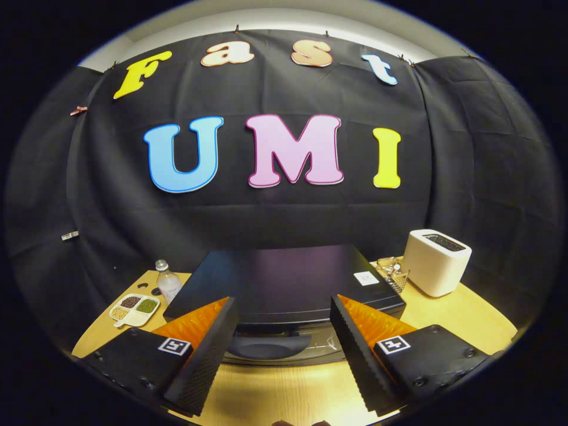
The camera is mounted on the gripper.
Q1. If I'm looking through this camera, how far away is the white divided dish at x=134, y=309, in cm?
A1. Approximately 34.5 cm.

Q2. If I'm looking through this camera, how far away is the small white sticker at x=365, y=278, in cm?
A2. Approximately 25.2 cm.

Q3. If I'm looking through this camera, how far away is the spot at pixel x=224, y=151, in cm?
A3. Approximately 63.2 cm.

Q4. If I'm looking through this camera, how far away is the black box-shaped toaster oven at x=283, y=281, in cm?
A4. Approximately 26.6 cm.

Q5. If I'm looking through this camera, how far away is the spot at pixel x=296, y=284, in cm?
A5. Approximately 25.6 cm.

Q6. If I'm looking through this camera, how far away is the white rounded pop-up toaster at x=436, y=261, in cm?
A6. Approximately 37.6 cm.

